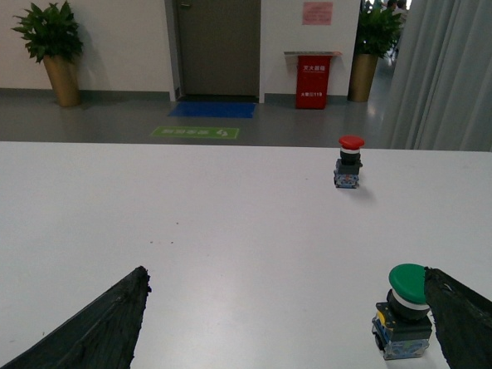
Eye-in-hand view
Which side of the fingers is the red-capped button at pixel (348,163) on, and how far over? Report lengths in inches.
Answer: 5.2 to the right
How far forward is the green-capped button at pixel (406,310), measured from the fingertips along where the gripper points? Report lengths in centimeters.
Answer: 9.1
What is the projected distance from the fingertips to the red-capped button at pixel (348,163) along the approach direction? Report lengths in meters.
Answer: 0.384
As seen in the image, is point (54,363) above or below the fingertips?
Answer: Below
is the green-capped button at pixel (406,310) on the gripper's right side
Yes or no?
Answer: Yes
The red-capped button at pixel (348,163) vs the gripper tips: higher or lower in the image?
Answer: Higher
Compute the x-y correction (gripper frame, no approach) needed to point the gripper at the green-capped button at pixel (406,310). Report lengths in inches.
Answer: 4.0 to the right / 4.6 down
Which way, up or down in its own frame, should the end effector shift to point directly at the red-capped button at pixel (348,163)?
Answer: down
